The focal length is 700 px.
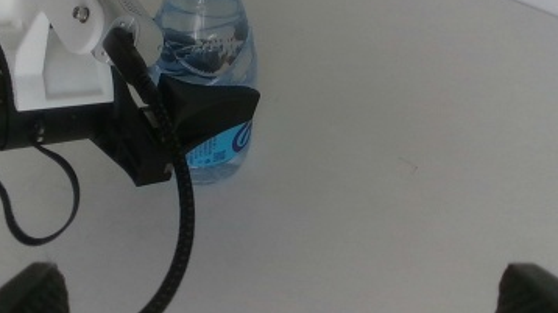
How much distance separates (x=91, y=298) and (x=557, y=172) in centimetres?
30.9

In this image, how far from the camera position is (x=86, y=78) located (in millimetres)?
334

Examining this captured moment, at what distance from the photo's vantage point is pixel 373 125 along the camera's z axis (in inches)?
19.93

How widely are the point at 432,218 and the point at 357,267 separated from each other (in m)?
0.061

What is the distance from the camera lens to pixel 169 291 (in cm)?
40.6

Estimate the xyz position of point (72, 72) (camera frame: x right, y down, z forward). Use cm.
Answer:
(-9.8, -4.0, 32.9)

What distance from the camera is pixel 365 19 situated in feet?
1.924

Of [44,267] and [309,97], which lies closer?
[44,267]

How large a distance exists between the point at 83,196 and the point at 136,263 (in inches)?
2.56

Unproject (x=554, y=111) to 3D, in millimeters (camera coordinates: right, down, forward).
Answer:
(197, -33, 517)

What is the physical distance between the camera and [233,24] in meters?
0.370

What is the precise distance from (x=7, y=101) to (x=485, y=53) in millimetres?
376

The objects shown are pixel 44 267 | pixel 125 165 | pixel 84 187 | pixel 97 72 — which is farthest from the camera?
pixel 84 187

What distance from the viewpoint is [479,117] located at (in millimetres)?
512

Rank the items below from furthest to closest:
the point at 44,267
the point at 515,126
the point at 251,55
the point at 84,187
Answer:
the point at 515,126
the point at 84,187
the point at 251,55
the point at 44,267

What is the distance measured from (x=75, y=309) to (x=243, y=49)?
0.583 ft

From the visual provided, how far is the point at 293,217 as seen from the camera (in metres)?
0.452

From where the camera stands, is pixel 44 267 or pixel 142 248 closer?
pixel 44 267

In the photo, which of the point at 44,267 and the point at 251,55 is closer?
the point at 44,267

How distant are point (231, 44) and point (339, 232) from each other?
14.3 centimetres

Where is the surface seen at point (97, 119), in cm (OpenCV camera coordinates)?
(-9.2, -1.9, 35.3)

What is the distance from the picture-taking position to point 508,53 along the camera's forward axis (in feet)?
1.834

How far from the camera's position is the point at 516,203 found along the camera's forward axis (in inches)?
18.14
